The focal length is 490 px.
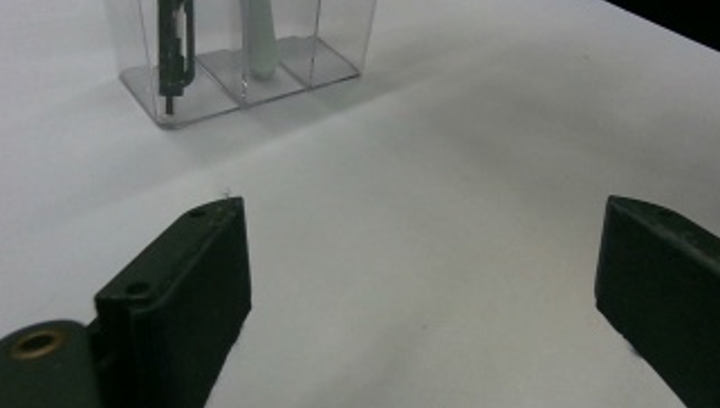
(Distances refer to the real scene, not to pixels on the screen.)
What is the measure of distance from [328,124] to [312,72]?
0.110ft

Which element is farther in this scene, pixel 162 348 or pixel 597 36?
pixel 597 36

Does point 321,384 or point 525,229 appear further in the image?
point 525,229

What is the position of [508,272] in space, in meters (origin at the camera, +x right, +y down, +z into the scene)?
(0.063, 0.029, 0.204)

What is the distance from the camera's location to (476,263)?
0.205 meters

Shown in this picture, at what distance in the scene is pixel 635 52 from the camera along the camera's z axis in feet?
1.327

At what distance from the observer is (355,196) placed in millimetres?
224

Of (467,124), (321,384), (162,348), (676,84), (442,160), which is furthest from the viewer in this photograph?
(676,84)

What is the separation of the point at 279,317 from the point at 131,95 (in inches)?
5.94

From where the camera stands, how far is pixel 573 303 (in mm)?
197

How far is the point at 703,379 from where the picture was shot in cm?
7.5

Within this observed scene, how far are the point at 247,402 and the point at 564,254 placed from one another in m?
0.147

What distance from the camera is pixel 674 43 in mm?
437

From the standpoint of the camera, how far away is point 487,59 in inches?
13.71

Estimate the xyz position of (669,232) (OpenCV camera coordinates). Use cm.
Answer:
(5.3, 0.5, 8.0)

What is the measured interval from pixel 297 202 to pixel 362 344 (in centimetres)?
7.2

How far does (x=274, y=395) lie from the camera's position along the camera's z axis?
153 millimetres
